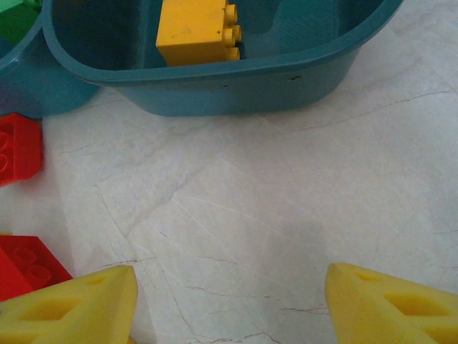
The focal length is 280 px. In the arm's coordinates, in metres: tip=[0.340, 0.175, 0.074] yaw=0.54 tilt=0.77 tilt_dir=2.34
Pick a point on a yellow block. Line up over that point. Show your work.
Yellow block: at (197, 32)
Spot straight below the gripper: (254, 270)
Gap right in the picture ≈ -0.020 m
Gap up in the picture ≈ 0.124 m
Picture right, in the arm's axes = (cos(yaw), sin(yaw)) = (cos(0.54), sin(0.54)) = (0.858, 0.514)
Picture up, in the arm's axes = (-sin(yaw), cos(yaw)) = (-0.514, 0.858)
Move = gap right × picture right + gap up × picture up = -0.020 × (0.858, 0.514) + 0.124 × (-0.514, 0.858) = (-0.081, 0.096) m
New position = tip + move = (0.340, 0.175) + (-0.081, 0.096) = (0.259, 0.271) m
Distance to move = √((-0.081)² + 0.096²) = 0.126 m
Lined up before the move (within 0.02 m)? 0.126 ≥ 0.02, so no
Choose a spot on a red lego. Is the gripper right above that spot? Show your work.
Red lego: at (21, 140)
Spot straight below the gripper: (254, 270)
Gap right in the picture ≈ -0.149 m
Gap up in the picture ≈ 0.082 m
Picture right, in the arm's axes = (cos(yaw), sin(yaw)) = (cos(0.54), sin(0.54)) = (0.858, 0.514)
Picture up, in the arm's axes = (-sin(yaw), cos(yaw)) = (-0.514, 0.858)
Move = gap right × picture right + gap up × picture up = -0.149 × (0.858, 0.514) + 0.082 × (-0.514, 0.858) = (-0.170, -0.006) m
New position = tip + move = (0.340, 0.175) + (-0.170, -0.006) = (0.170, 0.169) m
Distance to move = √((-0.170)² + (-0.006)²) = 0.170 m
Lined up (within 0.02 m)? 0.170 ≥ 0.02, so no
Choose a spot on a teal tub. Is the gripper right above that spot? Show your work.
Teal tub: at (96, 28)
Spot straight below the gripper: (254, 270)
Gap right in the picture ≈ -0.080 m
Gap up in the picture ≈ 0.133 m
Picture right, in the arm's axes = (cos(yaw), sin(yaw)) = (cos(0.54), sin(0.54)) = (0.858, 0.514)
Picture up, in the arm's axes = (-sin(yaw), cos(yaw)) = (-0.514, 0.858)
Move = gap right × picture right + gap up × picture up = -0.080 × (0.858, 0.514) + 0.133 × (-0.514, 0.858) = (-0.137, 0.073) m
New position = tip + move = (0.340, 0.175) + (-0.137, 0.073) = (0.203, 0.248) m
Distance to move = √((-0.137)² + 0.073²) = 0.155 m
Lined up (within 0.02 m)? 0.155 ≥ 0.02, so no
